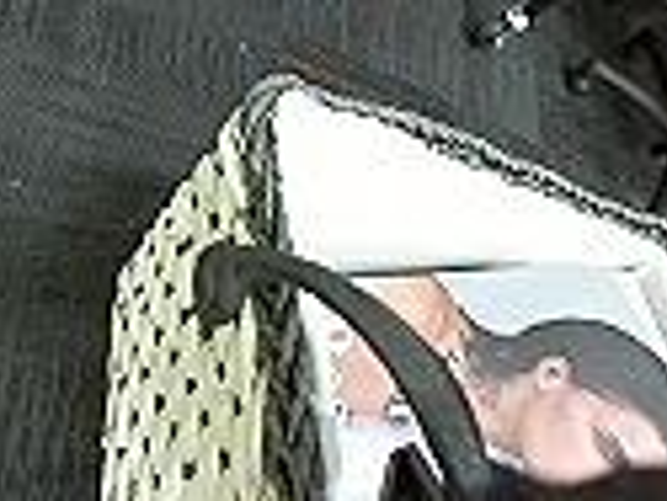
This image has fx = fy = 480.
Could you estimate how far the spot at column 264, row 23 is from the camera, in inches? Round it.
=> Close to 26 inches.
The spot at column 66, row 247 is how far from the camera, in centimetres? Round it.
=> Looks like 48 centimetres.
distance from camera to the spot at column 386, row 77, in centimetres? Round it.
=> It's roughly 79 centimetres from the lens.
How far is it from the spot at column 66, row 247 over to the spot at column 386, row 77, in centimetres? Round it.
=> I get 55 centimetres.
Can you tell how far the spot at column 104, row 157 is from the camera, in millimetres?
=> Looks like 515 millimetres.
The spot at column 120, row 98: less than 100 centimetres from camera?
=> Yes.
